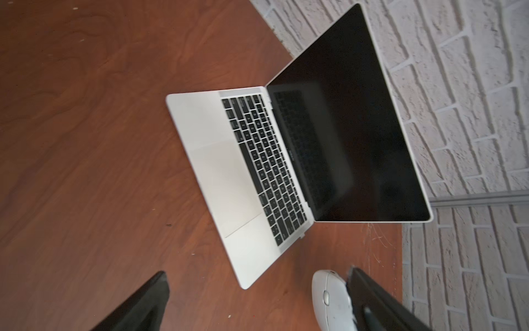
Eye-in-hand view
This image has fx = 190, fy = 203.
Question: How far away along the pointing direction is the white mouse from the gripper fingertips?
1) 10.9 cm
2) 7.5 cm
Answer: 2

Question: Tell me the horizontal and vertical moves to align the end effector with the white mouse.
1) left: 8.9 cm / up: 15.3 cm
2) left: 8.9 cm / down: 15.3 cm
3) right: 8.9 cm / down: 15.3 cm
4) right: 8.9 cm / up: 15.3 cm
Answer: 3

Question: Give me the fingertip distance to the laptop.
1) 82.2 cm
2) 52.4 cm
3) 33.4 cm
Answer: 3

